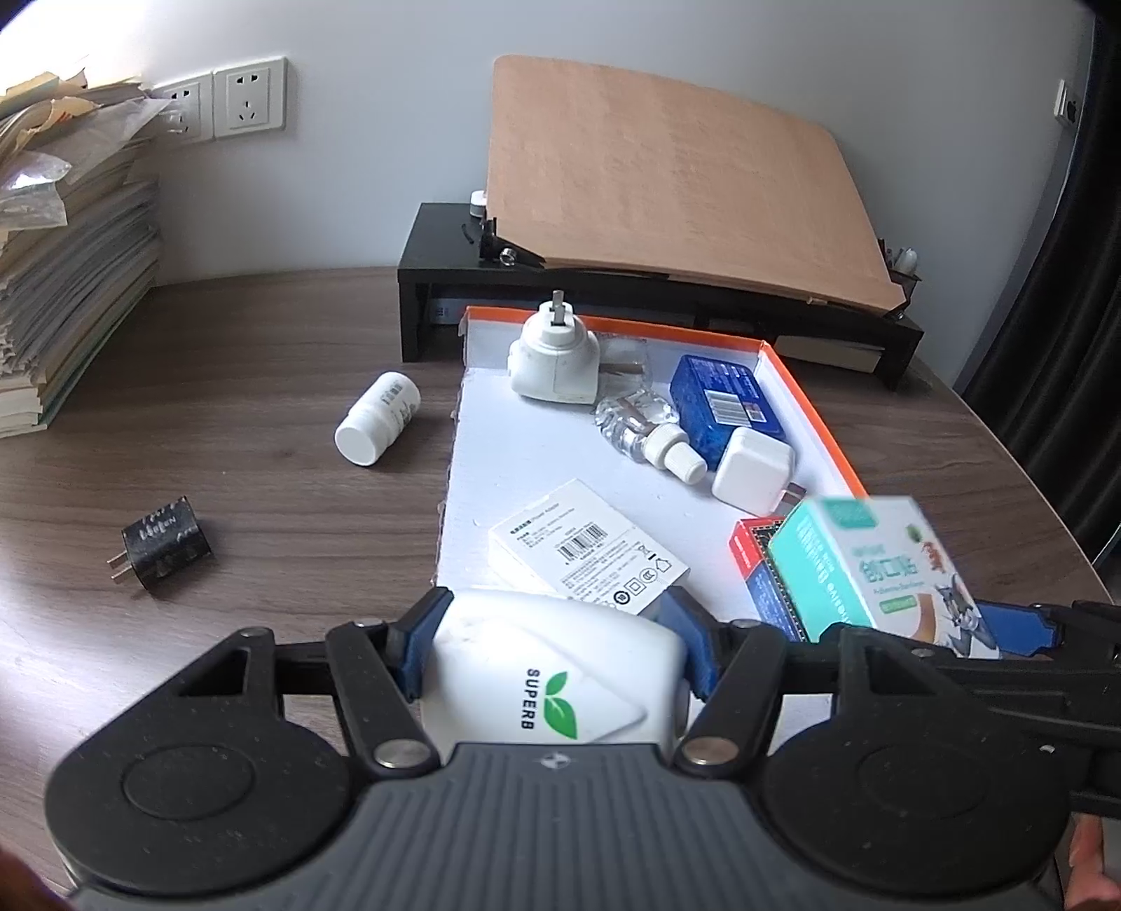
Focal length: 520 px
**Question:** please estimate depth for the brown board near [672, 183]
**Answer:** 14.9 inches.

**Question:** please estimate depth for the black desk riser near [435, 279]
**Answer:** 13.1 inches.

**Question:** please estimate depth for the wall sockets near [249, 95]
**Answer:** 13.7 inches.

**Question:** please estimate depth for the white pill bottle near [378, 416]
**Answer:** 11.0 inches.

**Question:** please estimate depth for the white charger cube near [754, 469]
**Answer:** 11.0 inches.

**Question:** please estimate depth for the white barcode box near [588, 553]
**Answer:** 9.0 inches.

